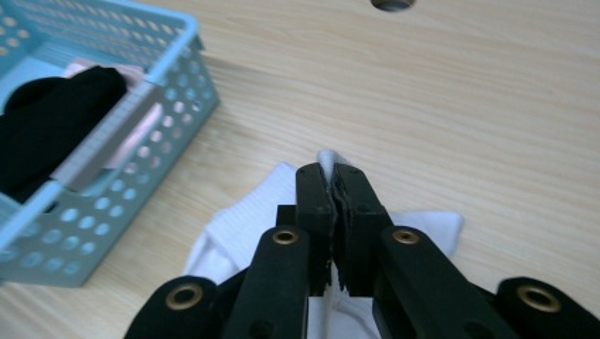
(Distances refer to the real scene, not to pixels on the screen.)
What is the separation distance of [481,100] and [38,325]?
37.9 cm

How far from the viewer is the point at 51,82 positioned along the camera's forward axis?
30.3 centimetres

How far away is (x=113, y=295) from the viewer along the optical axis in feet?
0.717

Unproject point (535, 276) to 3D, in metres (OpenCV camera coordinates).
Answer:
(0.148, 0.067, 0.192)

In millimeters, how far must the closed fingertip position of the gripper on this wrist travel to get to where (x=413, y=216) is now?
119

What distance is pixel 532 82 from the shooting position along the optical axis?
261 millimetres

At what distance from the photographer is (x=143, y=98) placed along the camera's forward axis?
19.4 cm

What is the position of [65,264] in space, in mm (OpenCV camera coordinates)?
(-156, 64, 203)

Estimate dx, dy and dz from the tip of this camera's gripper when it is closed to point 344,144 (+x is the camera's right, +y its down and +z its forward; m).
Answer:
(0.028, -0.027, 0.143)

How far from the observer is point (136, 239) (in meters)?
0.238

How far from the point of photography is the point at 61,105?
0.275 meters

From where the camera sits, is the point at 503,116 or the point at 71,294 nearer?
the point at 71,294

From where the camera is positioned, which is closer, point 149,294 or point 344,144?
point 149,294

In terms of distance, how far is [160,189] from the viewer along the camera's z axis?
25.7 cm

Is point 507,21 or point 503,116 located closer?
point 503,116

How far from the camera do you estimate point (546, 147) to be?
23.1 cm

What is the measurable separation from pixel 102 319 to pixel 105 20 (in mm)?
251

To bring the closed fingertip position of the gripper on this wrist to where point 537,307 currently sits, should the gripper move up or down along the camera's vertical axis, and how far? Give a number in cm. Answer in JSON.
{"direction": "down", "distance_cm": 1.8}

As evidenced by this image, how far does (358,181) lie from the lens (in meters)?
0.095

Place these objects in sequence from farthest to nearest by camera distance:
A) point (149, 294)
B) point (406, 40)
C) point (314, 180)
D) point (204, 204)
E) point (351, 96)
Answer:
point (406, 40)
point (351, 96)
point (204, 204)
point (149, 294)
point (314, 180)

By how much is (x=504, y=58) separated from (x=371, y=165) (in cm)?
16.5

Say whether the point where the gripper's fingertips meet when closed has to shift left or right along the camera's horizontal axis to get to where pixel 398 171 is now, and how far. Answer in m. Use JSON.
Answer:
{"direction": "right", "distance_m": 0.067}

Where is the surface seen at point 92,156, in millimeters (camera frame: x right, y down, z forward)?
(-119, -8, 176)

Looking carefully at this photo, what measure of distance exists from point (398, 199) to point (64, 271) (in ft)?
0.774

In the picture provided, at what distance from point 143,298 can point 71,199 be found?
0.274 ft

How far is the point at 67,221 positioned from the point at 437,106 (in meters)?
0.286

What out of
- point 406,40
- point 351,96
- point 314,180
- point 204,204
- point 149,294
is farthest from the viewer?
point 406,40
